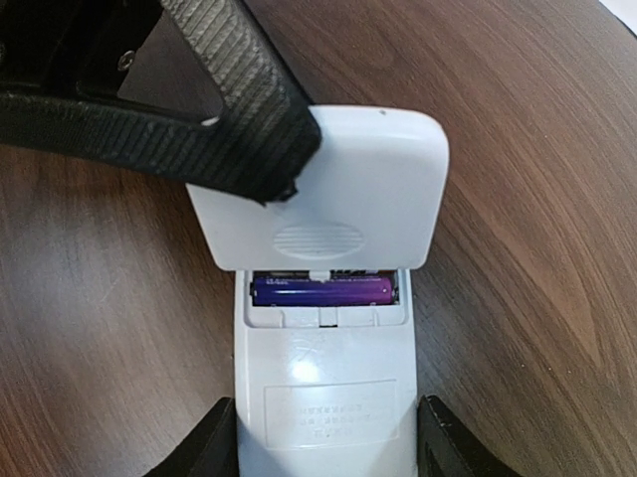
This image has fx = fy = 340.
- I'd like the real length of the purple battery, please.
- 41 millimeters.
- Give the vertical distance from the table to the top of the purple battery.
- 19 millimeters.
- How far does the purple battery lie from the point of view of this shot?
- 99 millimeters.
